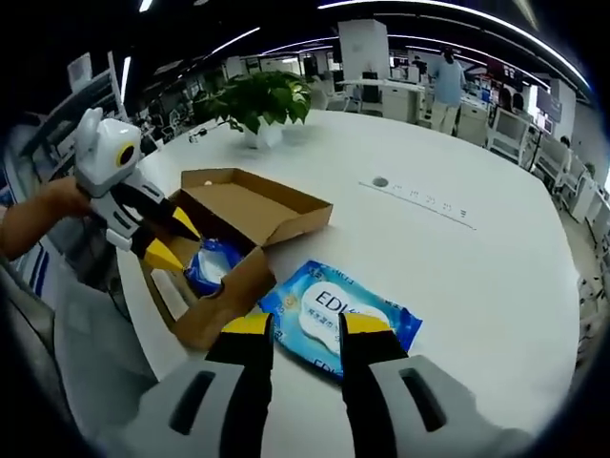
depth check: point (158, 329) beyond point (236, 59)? no
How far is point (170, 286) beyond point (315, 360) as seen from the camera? 0.058 metres
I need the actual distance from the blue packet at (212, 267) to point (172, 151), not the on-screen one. 1.158 metres
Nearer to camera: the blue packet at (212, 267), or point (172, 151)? the blue packet at (212, 267)
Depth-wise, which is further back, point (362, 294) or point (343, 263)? point (343, 263)
